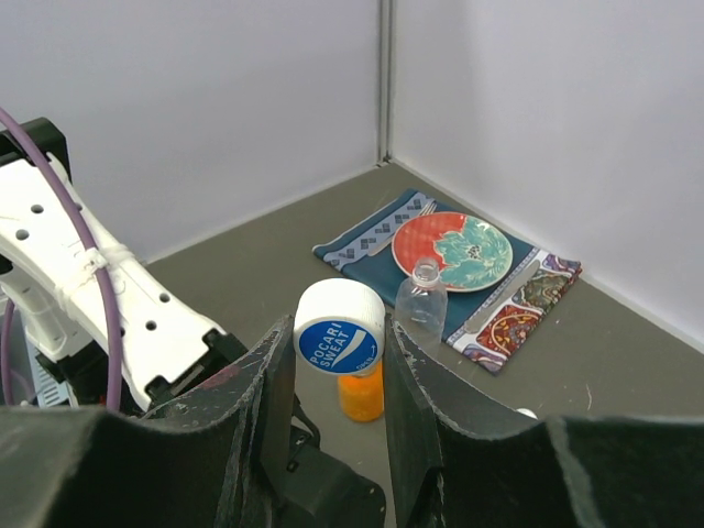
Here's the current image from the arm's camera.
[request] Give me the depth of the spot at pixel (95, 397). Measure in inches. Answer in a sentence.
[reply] The spot at pixel (95, 397) appears at a camera distance of 23.4 inches.
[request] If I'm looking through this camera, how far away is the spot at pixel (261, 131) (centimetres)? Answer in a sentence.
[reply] Seen from the camera, the spot at pixel (261, 131) lies at a depth of 89.9 centimetres.
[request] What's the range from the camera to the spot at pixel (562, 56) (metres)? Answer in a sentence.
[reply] The depth of the spot at pixel (562, 56) is 0.673 metres.
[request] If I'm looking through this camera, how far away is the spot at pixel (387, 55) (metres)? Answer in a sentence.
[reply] The distance between the lens and the spot at pixel (387, 55) is 0.960 metres.
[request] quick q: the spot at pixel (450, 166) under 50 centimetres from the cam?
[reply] No
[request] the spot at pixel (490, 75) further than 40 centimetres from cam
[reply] Yes
